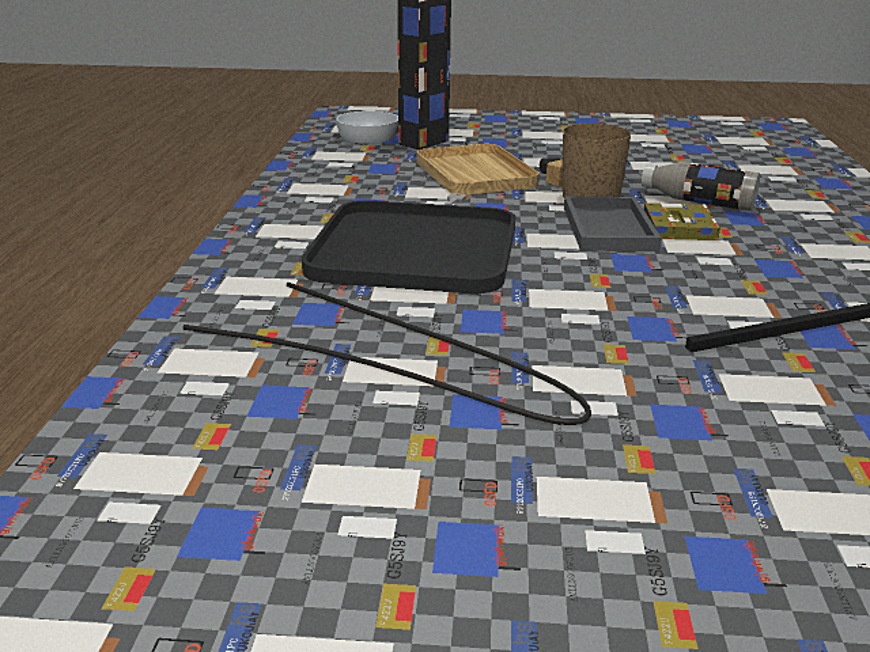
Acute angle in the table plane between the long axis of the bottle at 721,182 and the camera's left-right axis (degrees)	28°
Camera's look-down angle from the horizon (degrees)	27°
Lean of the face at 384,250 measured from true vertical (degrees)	90°
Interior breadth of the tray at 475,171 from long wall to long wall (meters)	0.123 meters
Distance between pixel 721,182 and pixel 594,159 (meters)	0.160 meters
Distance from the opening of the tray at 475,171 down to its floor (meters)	0.014 meters
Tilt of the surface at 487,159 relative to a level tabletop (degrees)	1°
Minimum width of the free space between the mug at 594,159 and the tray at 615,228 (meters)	0.009 meters
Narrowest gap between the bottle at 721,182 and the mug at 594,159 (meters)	0.025 meters
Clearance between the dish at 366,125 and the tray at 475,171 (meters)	0.107 meters
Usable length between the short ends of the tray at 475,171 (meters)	0.166 meters
